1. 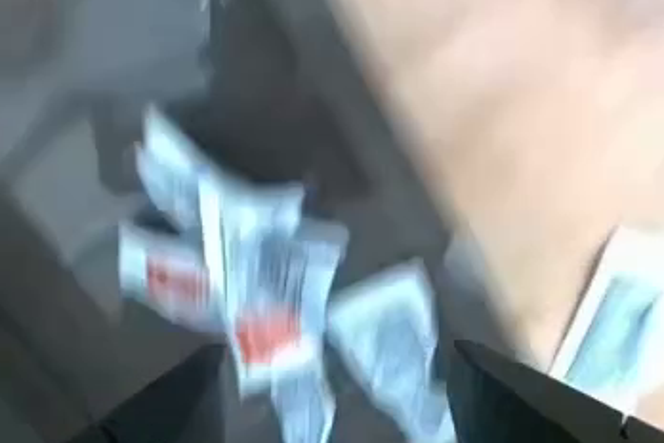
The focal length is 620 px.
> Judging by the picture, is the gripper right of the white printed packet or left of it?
right
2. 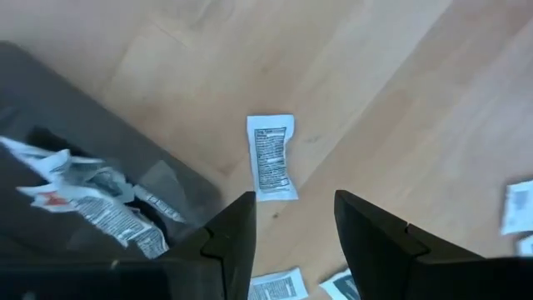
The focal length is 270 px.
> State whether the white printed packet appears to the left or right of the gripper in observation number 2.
right
